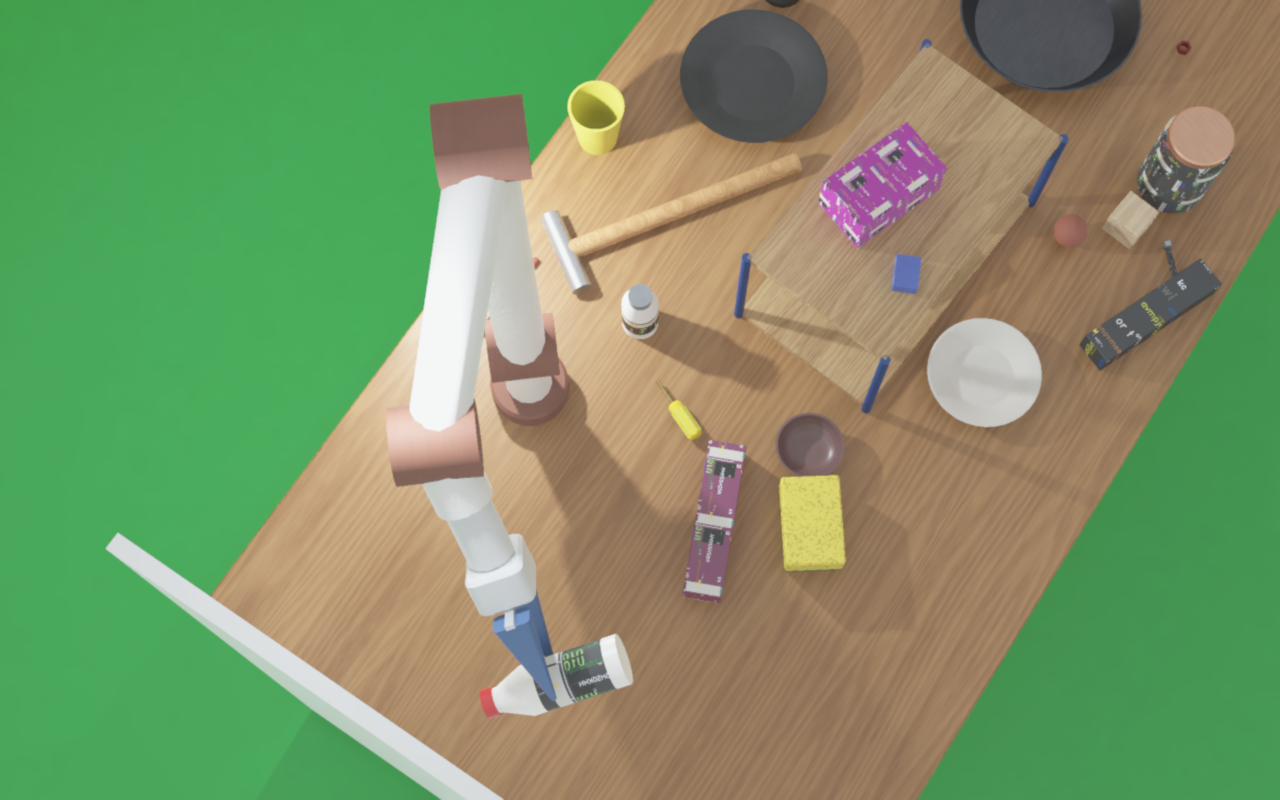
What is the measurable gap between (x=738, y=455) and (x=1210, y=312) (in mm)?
640

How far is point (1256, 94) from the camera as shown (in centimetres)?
243.6

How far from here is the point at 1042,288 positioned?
7.729ft

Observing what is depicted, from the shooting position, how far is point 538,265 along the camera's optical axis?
2367 millimetres

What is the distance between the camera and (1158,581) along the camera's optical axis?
123.51 inches

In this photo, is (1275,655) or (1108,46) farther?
(1275,655)

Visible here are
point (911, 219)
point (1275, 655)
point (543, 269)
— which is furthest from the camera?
point (1275, 655)

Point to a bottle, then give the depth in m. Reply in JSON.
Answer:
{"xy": [640, 312], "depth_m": 2.262}

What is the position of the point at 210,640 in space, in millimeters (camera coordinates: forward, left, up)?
(3111, 726, -407)

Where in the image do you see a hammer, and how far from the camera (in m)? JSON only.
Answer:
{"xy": [653, 218], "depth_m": 2.359}

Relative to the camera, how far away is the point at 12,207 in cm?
334.5

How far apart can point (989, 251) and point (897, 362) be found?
0.195 meters

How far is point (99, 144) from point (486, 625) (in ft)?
5.220

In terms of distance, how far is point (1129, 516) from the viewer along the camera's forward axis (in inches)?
124.83

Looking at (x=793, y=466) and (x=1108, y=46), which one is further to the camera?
(x=1108, y=46)

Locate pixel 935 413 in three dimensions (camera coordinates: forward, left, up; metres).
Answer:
(2.307, -0.370, -0.017)

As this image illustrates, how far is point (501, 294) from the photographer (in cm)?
190.1

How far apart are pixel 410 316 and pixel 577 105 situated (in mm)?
1001

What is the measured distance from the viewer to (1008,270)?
2.363 metres
